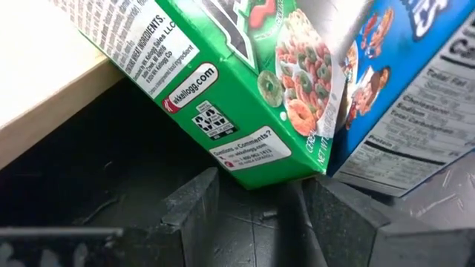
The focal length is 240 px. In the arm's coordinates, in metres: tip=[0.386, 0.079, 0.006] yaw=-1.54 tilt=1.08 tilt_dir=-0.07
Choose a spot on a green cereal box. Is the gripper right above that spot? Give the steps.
Green cereal box: pixel (230, 60)
Going straight down, the gripper lands at: (261, 177)
Gap right in the picture ≈ -0.023 m
Gap up in the picture ≈ 0.004 m
Picture right, in the arm's axes = (cos(yaw), sin(yaw)) = (cos(-1.54), sin(-1.54)) = (0.031, -1.000)
Picture up, in the arm's axes = (-sin(yaw), cos(yaw)) = (1.000, 0.031)
Move = gap right · picture right + gap up · picture up = -0.023 · (0.031, -1.000) + 0.004 · (1.000, 0.031) = (0.003, 0.023) m
Target = tip + move = (0.386, 0.079) + (0.003, 0.023) = (0.389, 0.102) m
Length of the move = √(0.003² + 0.023²) = 0.023 m
Lined up (within 0.02 m)? 0.023 ≥ 0.02, so no
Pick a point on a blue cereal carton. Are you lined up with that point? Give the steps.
Blue cereal carton: pixel (406, 122)
Going straight down, the gripper lands at: (261, 177)
Gap right in the picture ≈ 0.045 m
Gap up in the picture ≈ 0.004 m
Picture right, in the arm's axes = (cos(yaw), sin(yaw)) = (cos(-1.54), sin(-1.54)) = (0.031, -1.000)
Picture up, in the arm's axes = (-sin(yaw), cos(yaw)) = (1.000, 0.031)
Move = gap right · picture right + gap up · picture up = 0.045 · (0.031, -1.000) + 0.004 · (1.000, 0.031) = (0.005, -0.045) m
Target = tip + move = (0.386, 0.079) + (0.005, -0.045) = (0.391, 0.034) m
Length of the move = √(0.005² + (-0.045)²) = 0.045 m
Lined up (within 0.02 m)? 0.045 ≥ 0.02, so no
